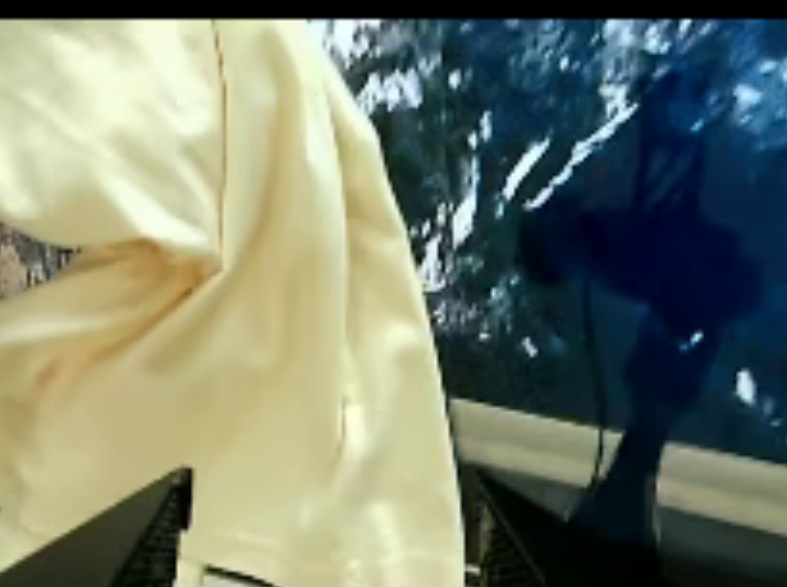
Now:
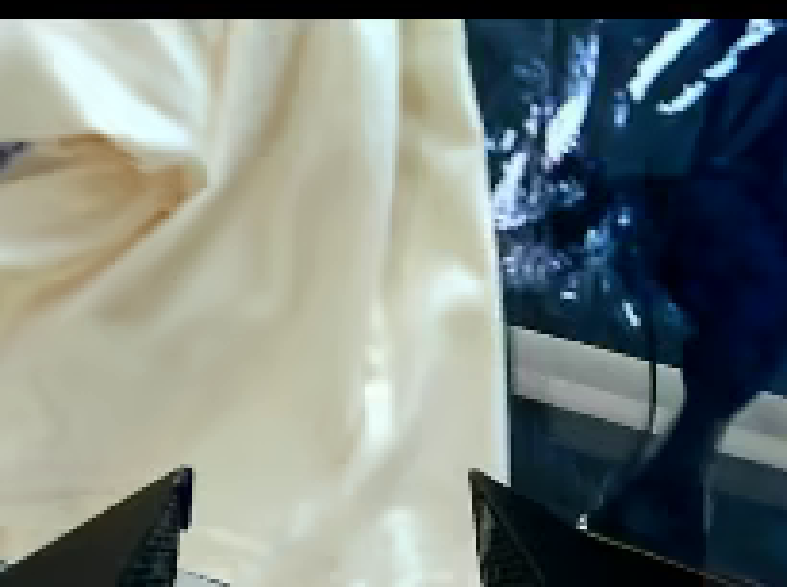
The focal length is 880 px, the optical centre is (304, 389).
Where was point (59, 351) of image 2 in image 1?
[112, 396]
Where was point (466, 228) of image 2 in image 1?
[407, 290]
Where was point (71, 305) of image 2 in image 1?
[121, 361]
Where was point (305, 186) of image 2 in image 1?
[290, 266]
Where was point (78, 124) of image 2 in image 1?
[132, 232]
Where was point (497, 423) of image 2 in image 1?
[442, 432]
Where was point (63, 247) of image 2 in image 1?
[114, 319]
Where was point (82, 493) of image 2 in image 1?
hidden
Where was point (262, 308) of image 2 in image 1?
[263, 356]
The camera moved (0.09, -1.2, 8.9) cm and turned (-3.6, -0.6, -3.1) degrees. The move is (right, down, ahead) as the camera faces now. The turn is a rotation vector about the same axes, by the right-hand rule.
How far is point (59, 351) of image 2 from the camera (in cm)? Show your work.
Same point in image 1: (112, 396)
Lens distortion: small
Corrected for the turn = (112, 396) rotated by (3.6, 0.6, 3.1) degrees = (123, 331)
Disparity in x = 123 − 59 = 64 px
Pixels from centre = 123 − 304 = -181 px
Depth = (focal length × move right − pixels from centre × move ahead) / disparity = (880 × 0.09 − (-181) × 8.9) / 64 = (79.2 − (-1610.9)) / 64 = 1690.1 / 64 = 26.4 cm
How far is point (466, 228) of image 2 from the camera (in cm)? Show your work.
Same point in image 1: (407, 290)
Lens distortion: small
Corrected for the turn = (407, 290) rotated by (3.6, 0.6, 3.1) degrees = (424, 239)
Disparity in x = 424 − 466 = -42 px
Pixels from centre = 424 − 304 = 120 px
Depth = (focal length × move right − pixels from centre × move ahead) / disparity = (880 × 0.09 − 120 × 8.9) / (-42) = (79.2 − 1068) / (-42) = -988.8 / (-42) = 23.5 cm
